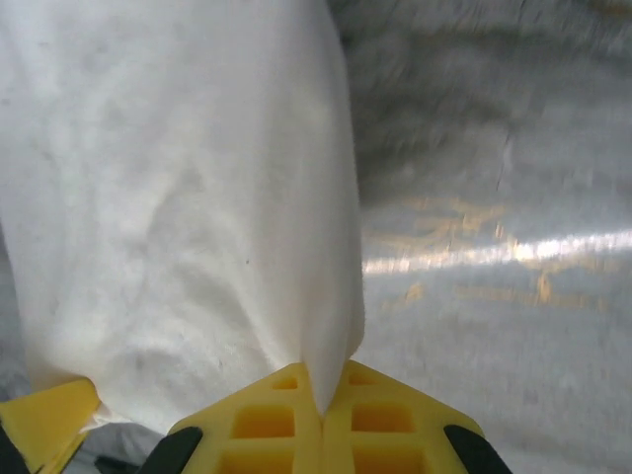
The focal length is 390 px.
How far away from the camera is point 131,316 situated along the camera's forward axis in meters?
0.189

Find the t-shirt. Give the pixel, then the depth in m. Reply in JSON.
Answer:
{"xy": [178, 197], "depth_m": 0.163}

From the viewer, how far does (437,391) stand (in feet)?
0.589

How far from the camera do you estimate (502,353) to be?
15.4 centimetres

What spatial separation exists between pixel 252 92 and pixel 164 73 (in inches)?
1.55

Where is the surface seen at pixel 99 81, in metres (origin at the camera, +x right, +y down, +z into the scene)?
(-0.089, -0.064, 0.157)

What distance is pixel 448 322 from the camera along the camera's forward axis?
0.158 metres

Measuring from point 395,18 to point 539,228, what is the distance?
80mm

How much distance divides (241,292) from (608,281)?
0.130 meters

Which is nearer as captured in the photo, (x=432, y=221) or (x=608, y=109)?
(x=608, y=109)

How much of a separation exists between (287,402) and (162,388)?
0.141m

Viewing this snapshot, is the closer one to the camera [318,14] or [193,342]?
[318,14]

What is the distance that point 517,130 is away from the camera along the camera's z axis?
4.50 inches

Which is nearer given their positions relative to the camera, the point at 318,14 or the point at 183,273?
the point at 318,14

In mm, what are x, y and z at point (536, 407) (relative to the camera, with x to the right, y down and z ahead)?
(92, 71, 160)

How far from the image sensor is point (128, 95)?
0.153m

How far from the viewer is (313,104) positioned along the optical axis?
0.117 m

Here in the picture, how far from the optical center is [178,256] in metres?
0.171
